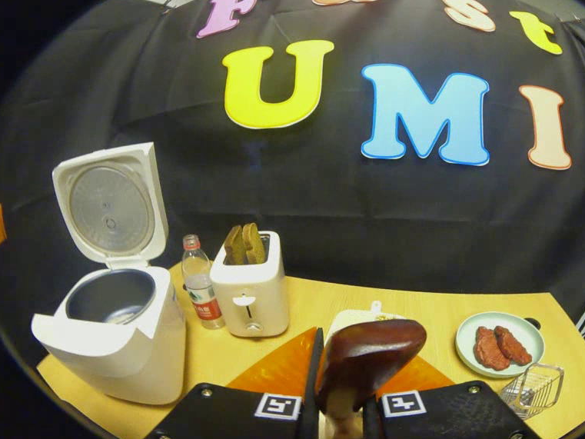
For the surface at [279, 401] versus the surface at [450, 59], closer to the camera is the surface at [279, 401].
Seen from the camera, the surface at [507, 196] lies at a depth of 0.473 m.
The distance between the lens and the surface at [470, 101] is 0.450 m.
